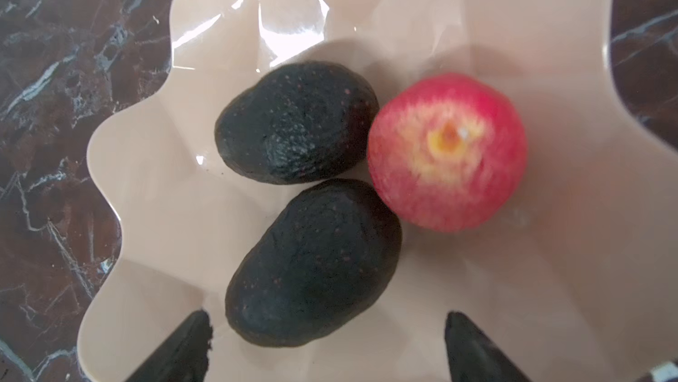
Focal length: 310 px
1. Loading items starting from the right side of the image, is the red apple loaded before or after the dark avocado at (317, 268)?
before
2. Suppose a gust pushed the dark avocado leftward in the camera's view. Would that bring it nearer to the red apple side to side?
no
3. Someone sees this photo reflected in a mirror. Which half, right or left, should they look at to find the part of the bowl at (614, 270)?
left
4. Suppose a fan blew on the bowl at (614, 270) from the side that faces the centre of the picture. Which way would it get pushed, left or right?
right
